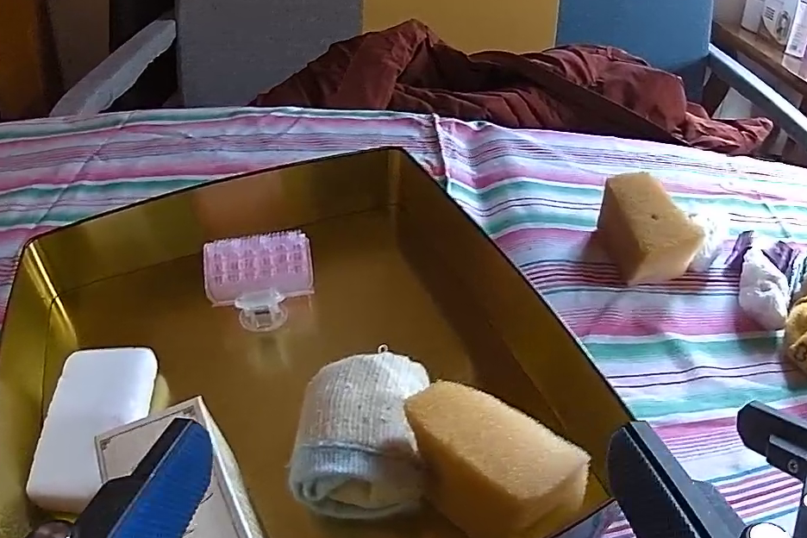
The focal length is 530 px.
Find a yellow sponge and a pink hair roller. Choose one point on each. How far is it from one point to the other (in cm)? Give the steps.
Yellow sponge: pixel (493, 468), depth ≈ 17.3 cm
Pink hair roller: pixel (258, 265), depth ≈ 30.4 cm
Offset across the image ≈ 13.8 cm
Depth offset = 30.4 - 17.3 = 13.1 cm
Distance = √(offset across the image² + depth offset²) = √(13.8² + 13.1²) = 19.0 cm
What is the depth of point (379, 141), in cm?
47.9
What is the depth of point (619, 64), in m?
0.63
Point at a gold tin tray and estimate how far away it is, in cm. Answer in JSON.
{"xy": [497, 265], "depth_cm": 28.9}
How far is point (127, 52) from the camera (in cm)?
76.1
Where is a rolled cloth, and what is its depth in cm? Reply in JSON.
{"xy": [355, 438], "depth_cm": 19.9}
